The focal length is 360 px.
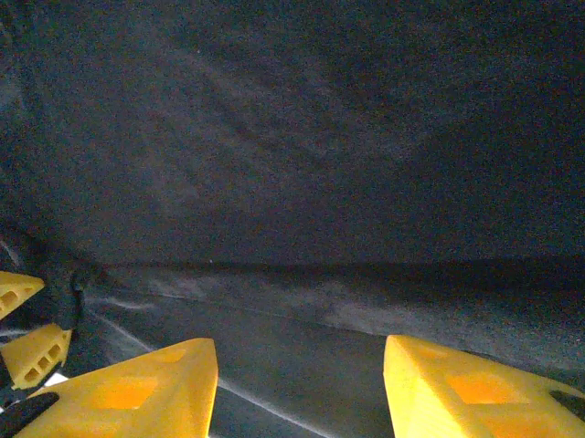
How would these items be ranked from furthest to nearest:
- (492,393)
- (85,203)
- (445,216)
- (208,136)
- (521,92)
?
(85,203) > (208,136) > (445,216) > (521,92) > (492,393)

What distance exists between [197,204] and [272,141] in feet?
0.23

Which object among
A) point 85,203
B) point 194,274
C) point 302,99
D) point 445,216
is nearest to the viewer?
point 445,216

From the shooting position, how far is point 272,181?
0.19 m

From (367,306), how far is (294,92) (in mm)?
108

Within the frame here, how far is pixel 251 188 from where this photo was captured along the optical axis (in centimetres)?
19.9

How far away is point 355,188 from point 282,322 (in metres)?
0.09

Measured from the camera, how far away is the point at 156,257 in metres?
0.26

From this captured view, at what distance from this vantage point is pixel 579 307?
0.12 metres

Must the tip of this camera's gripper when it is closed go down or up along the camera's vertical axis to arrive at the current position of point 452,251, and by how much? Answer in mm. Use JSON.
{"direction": "up", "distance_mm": 22}

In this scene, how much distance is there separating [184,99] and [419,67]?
13.4cm

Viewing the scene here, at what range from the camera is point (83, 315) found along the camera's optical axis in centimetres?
31.8

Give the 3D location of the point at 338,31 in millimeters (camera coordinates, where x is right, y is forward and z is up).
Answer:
(20, 156, 83)

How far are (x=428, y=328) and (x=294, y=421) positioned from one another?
0.11 meters

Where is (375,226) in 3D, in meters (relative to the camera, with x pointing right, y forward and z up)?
(0.038, 0.166, -0.002)

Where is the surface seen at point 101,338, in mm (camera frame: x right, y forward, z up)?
(-168, 314, -101)

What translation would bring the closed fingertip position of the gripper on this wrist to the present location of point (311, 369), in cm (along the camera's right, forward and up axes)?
(0.8, 10.6, -4.7)

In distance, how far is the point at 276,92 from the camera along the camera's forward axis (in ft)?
0.59

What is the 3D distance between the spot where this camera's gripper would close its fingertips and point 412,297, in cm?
8.3

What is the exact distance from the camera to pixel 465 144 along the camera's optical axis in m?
0.14

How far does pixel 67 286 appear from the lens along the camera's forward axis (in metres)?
0.31

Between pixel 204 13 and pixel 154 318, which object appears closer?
pixel 204 13

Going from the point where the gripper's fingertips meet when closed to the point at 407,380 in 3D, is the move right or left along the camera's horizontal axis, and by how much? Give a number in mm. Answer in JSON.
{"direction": "right", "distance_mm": 22}

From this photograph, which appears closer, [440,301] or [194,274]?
[440,301]

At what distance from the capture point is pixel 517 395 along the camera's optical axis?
6.2 centimetres

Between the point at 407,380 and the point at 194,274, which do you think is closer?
the point at 407,380

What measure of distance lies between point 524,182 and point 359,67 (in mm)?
80
